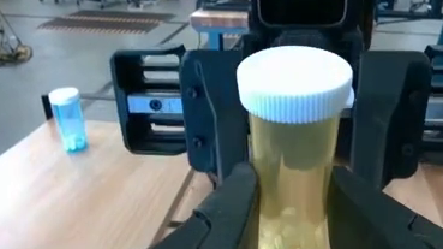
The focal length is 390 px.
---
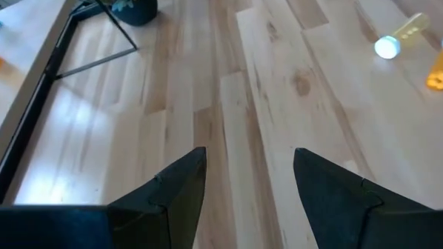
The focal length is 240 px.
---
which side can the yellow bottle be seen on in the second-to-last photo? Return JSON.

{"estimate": "right"}

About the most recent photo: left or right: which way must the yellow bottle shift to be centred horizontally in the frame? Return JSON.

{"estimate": "left"}

